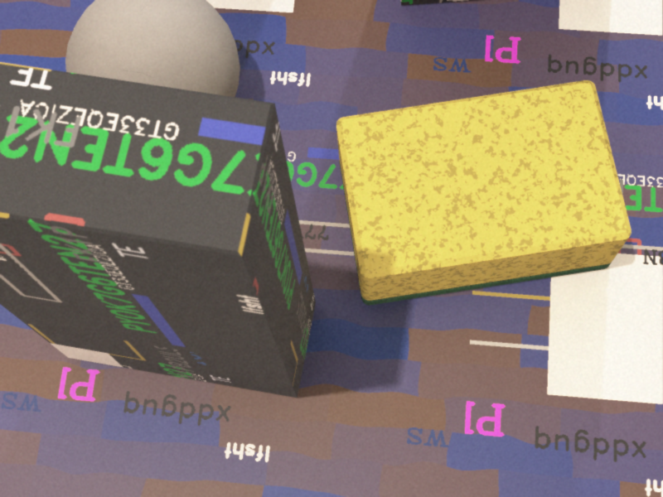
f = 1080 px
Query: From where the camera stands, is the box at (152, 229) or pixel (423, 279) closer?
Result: The box at (152, 229).
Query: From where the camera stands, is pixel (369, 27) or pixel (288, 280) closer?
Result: Pixel (288, 280).
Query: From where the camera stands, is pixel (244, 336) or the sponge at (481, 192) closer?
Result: Pixel (244, 336).
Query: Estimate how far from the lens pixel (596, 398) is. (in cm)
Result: 40.8 centimeters.
